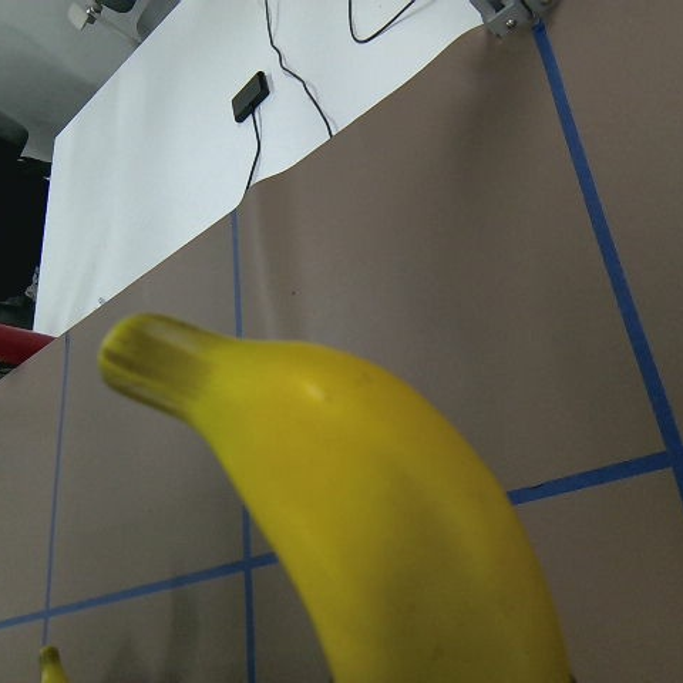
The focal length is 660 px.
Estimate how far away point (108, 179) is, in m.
1.29
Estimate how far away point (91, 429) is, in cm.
86.9
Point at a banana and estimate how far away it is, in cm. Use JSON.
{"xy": [394, 532], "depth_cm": 11.1}
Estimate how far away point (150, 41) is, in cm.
132.5
